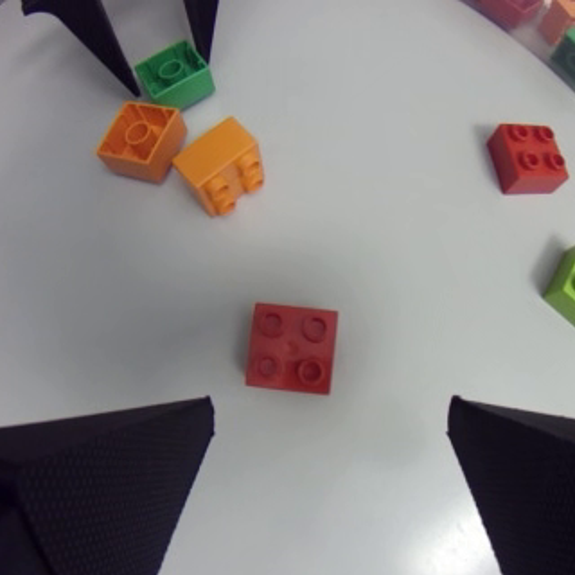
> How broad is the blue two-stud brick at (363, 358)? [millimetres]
I don't see the blue two-stud brick anywhere in the frame.
> Edge to edge, how wide is the red brick at (293, 345)? [millimetres]
32 mm
